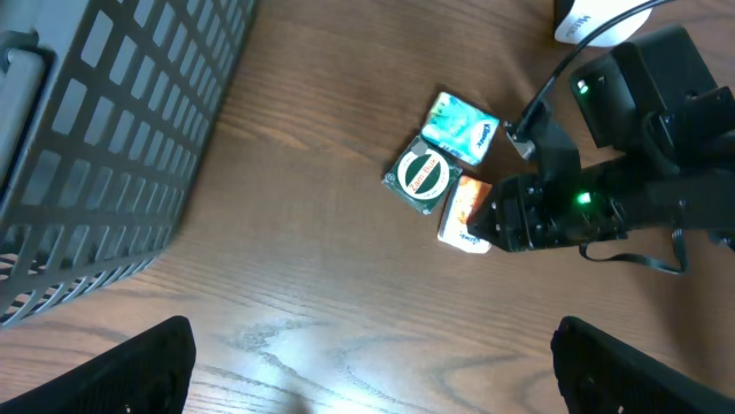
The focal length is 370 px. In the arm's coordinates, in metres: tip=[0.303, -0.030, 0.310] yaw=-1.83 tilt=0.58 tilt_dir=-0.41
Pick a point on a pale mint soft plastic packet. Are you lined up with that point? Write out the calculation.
Pale mint soft plastic packet: at (461, 128)
Going straight down, the gripper lands at: (339, 270)
Error right in the picture ≈ 0.126 m
Error up in the picture ≈ 0.153 m
Picture right, in the arm's axes = (cos(yaw), sin(yaw)) = (cos(-1.83), sin(-1.83)) = (-0.256, -0.967)
Picture up, in the arm's axes = (-sin(yaw), cos(yaw)) = (0.967, -0.256)
Move = error right * picture right + error up * picture up = 0.126 * (-0.256, -0.967) + 0.153 * (0.967, -0.256) = (0.116, -0.161) m
Target = tip + move = (0.303, -0.030) + (0.116, -0.161) = (0.419, -0.191) m
Length of the move = sqrt(0.116^2 + (-0.161)^2) = 0.198 m
Lined up (within 0.02 m)? 0.198 >= 0.02, so no
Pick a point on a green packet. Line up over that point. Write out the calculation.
Green packet: at (422, 176)
Going straight down, the gripper lands at: (339, 270)
Error right in the picture ≈ 0.085 m
Error up in the picture ≈ 0.101 m
Picture right, in the arm's axes = (cos(yaw), sin(yaw)) = (cos(-1.83), sin(-1.83)) = (-0.256, -0.967)
Picture up, in the arm's axes = (-sin(yaw), cos(yaw)) = (0.967, -0.256)
Move = error right * picture right + error up * picture up = 0.085 * (-0.256, -0.967) + 0.101 * (0.967, -0.256) = (0.076, -0.108) m
Target = tip + move = (0.303, -0.030) + (0.076, -0.108) = (0.379, -0.138) m
Length of the move = sqrt(0.076^2 + (-0.108)^2) = 0.132 m
Lined up before the move (within 0.02 m)? 0.132 >= 0.02, so no
